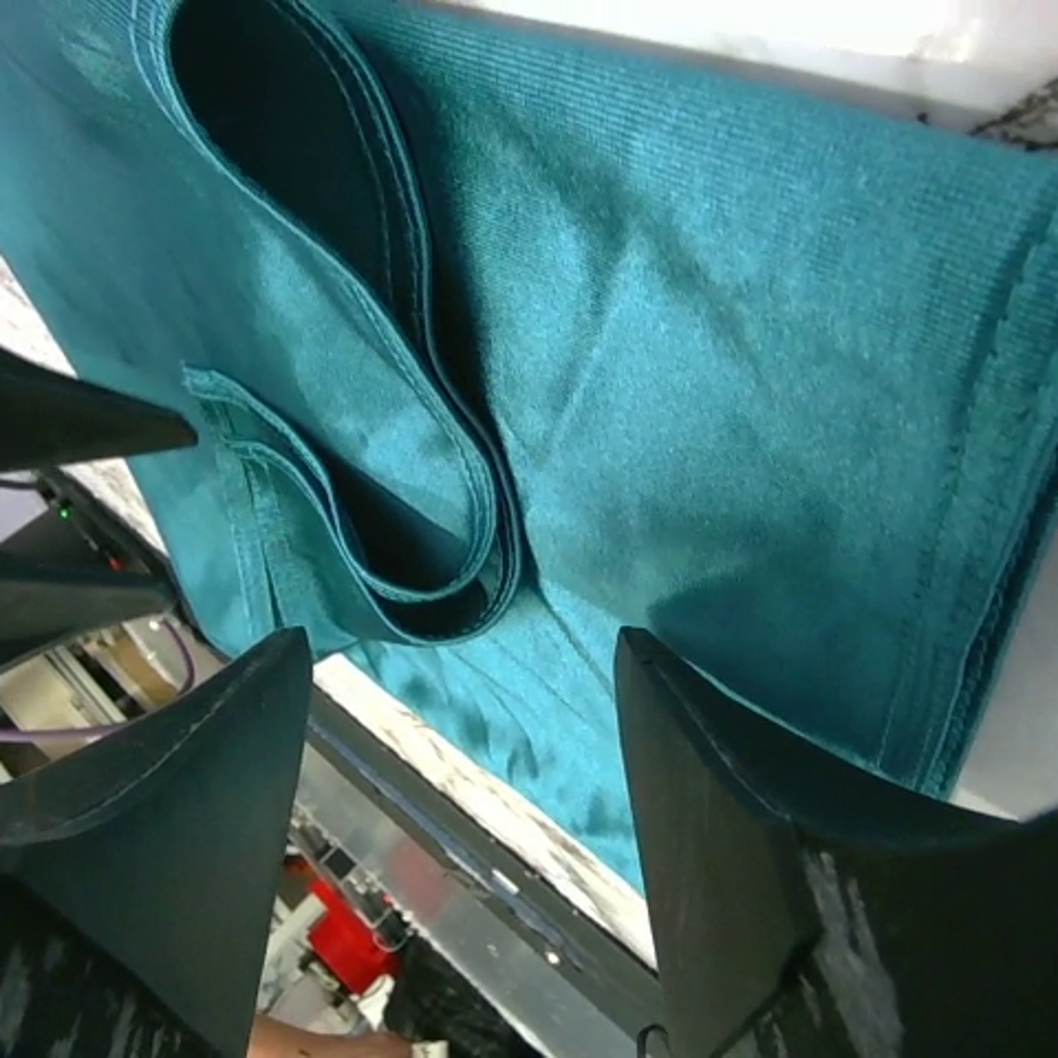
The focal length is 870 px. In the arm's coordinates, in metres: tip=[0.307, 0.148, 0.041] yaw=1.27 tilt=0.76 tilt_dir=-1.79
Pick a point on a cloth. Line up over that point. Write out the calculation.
Cloth: at (560, 340)
Spot straight below the gripper: (549, 566)
Gap right in the image ≈ 0.000 m
Gap up in the image ≈ 0.054 m
Image right, in the arm's axes = (cos(yaw), sin(yaw)) = (cos(1.27), sin(1.27)) = (0.296, 0.955)
Image up, in the arm's axes = (-sin(yaw), cos(yaw)) = (-0.955, 0.296)
Move = gap right × image right + gap up × image up = 0.000 × (0.296, 0.955) + 0.054 × (-0.955, 0.296) = (-0.052, 0.016) m
New position = tip + move = (0.307, 0.148) + (-0.052, 0.016) = (0.255, 0.164) m
Distance to move = √((-0.052)² + 0.016²) = 0.054 m
Lined up already (within 0.02 m)? 0.054 ≥ 0.02, so no
